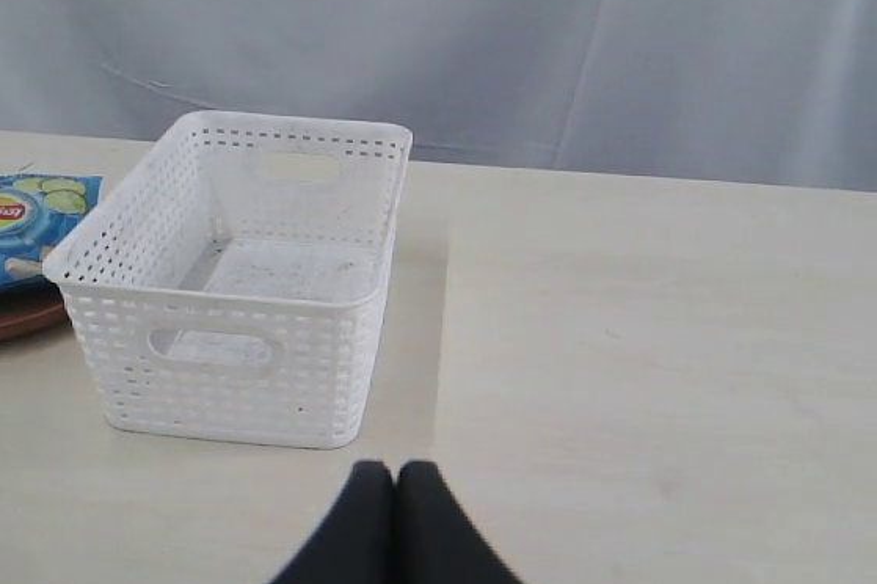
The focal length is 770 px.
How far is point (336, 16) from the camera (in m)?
0.941
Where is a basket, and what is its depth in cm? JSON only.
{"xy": [300, 203], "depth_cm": 53.1}
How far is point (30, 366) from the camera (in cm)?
42.3
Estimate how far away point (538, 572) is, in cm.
32.3
